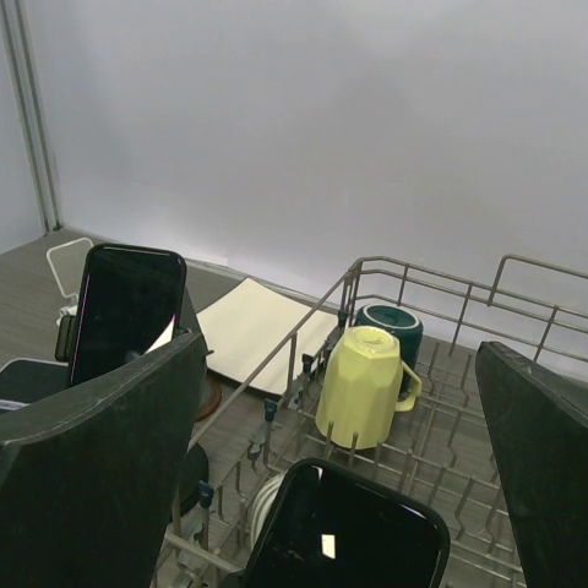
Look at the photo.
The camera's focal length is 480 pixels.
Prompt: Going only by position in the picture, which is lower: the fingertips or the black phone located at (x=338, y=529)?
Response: the black phone located at (x=338, y=529)

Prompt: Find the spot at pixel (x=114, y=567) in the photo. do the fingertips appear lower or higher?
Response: higher

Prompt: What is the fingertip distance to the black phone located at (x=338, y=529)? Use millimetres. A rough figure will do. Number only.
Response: 95

